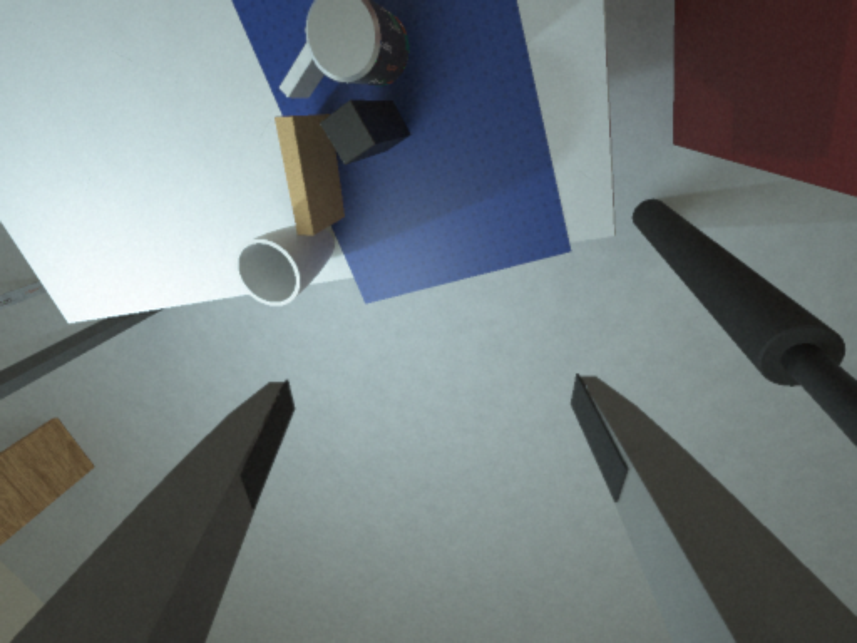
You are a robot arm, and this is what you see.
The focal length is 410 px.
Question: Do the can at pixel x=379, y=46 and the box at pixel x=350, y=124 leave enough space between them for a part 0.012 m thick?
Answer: yep

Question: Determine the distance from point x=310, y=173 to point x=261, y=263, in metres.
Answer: approximately 0.142 m

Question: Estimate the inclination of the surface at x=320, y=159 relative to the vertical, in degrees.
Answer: approximately 0°

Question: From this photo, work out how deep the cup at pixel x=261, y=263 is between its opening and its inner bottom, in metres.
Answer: approximately 0.125 m

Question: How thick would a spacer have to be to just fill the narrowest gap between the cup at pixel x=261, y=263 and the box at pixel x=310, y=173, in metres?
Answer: approximately 0.007 m

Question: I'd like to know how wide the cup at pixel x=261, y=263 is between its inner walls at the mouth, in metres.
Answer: approximately 0.076 m

